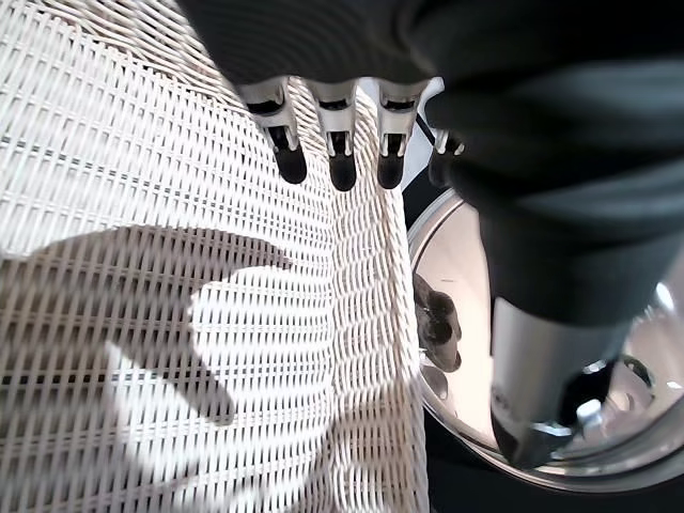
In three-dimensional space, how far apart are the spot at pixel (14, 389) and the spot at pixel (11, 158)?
11.1 cm
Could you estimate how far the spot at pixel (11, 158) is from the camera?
16.2 cm
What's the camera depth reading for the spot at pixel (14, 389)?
14.4 cm
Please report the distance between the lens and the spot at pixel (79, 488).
15.2 cm
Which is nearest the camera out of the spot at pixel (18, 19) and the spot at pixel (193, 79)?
the spot at pixel (18, 19)
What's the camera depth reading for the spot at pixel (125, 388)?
17.3 cm
